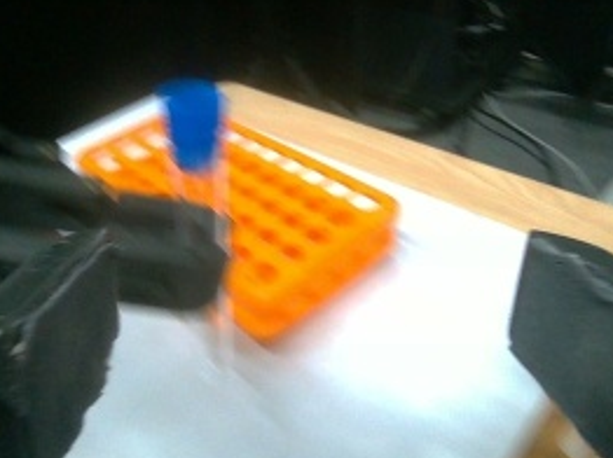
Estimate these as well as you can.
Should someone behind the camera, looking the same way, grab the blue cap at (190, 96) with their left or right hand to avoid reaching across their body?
left
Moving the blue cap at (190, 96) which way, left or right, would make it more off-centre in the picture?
left
